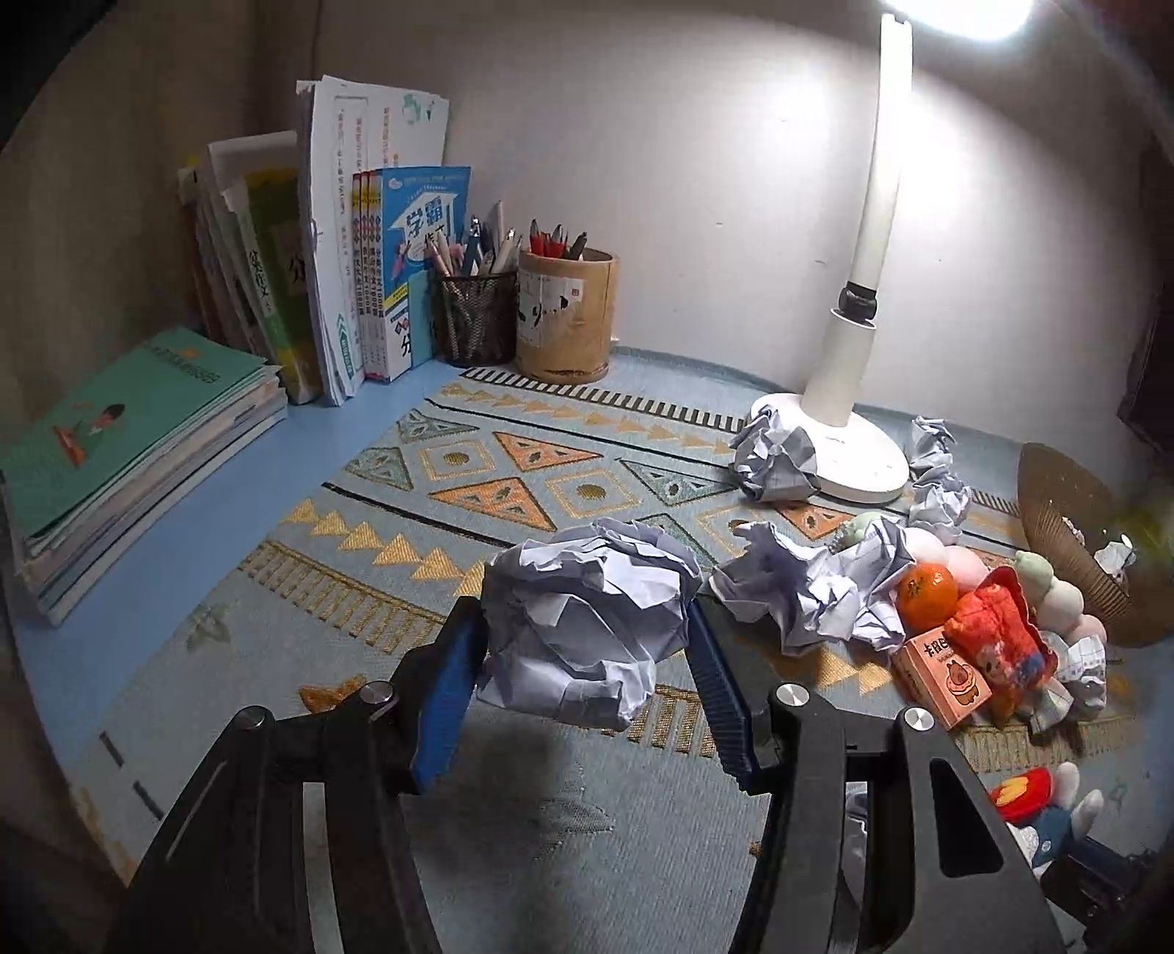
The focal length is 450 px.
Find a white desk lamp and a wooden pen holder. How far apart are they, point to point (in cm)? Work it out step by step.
White desk lamp: at (862, 465), depth ≈ 31.6 cm
Wooden pen holder: at (564, 299), depth ≈ 36.7 cm
Gap across the image ≈ 28.3 cm
Depth gap = 36.7 − 31.6 = 5.1 cm
Straight-line distance = √(gap across the image² + depth gap²) = √(28.3² + 5.1²) = 28.8 cm
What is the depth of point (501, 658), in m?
0.103
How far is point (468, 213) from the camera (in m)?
0.425
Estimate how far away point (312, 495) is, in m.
0.266
